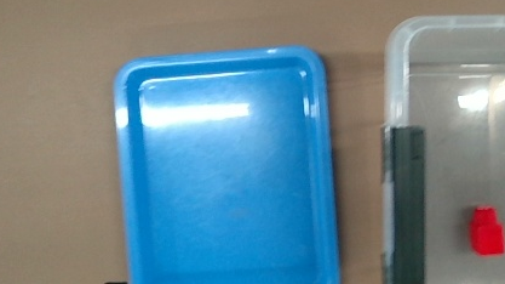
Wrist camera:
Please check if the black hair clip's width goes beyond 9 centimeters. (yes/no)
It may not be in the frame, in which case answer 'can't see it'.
can't see it
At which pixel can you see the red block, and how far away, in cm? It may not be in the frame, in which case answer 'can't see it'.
485,231, 57.2 centimeters
